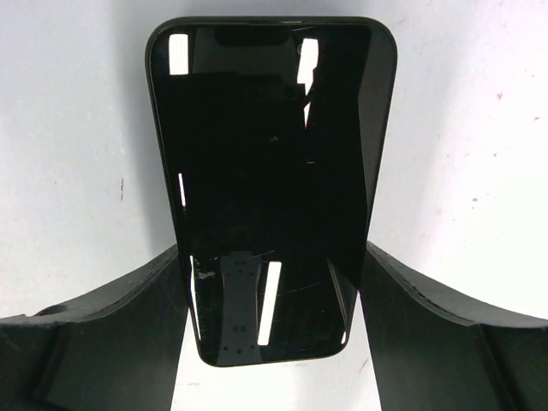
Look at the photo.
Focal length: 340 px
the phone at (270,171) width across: 8 cm
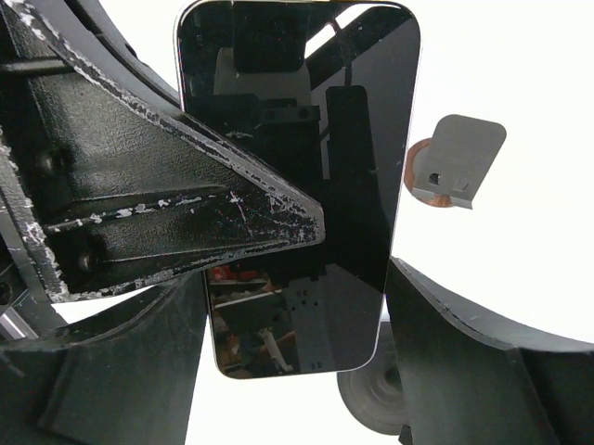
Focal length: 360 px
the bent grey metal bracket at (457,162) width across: 7 cm
